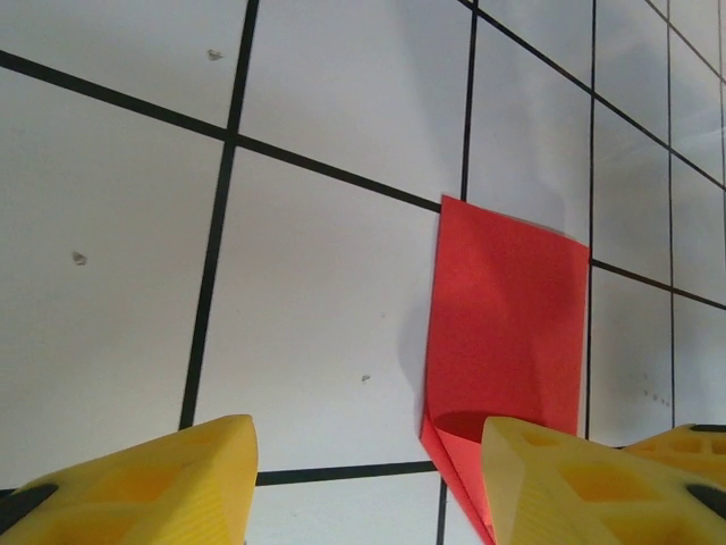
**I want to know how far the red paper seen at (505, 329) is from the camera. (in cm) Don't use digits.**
Twenty centimetres

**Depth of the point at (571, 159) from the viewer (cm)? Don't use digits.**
Twenty-four centimetres

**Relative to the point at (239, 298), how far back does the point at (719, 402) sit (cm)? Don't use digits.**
Nineteen centimetres

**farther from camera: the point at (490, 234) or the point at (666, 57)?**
The point at (666, 57)

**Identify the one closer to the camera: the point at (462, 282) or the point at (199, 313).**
The point at (199, 313)

